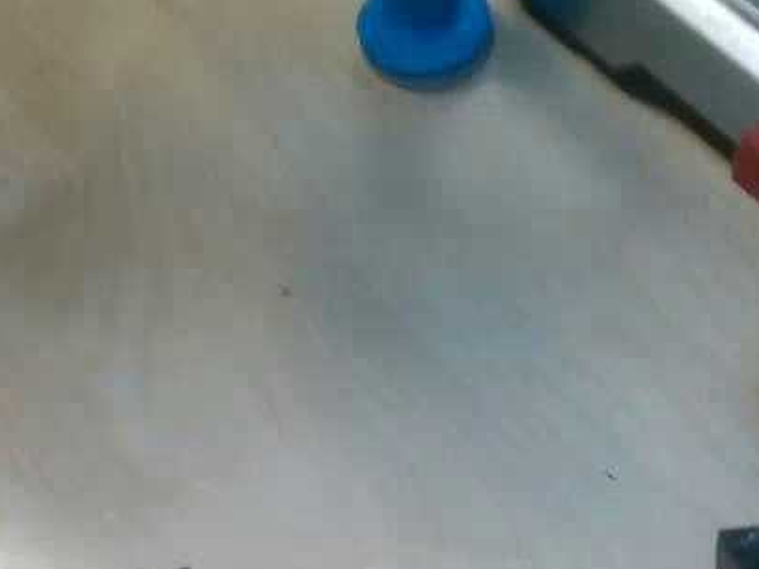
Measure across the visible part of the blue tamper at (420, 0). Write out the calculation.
Real size ≈ 4.5 cm
Opposite edges: (366, 0), (485, 0)
Apparent size = 485 - 366 = 119 px
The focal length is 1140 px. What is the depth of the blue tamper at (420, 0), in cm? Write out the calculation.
Depth = focal length * real size / apparent size = 1140 * 4.5 / 119 = 43.1 cm
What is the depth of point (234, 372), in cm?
38.7
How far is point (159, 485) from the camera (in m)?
0.370
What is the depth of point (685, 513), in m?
0.351
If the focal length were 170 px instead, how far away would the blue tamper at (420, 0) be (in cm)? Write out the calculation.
Depth = focal length * real size / apparent size = 170 * 4.5 / 119 = 6.4 cm
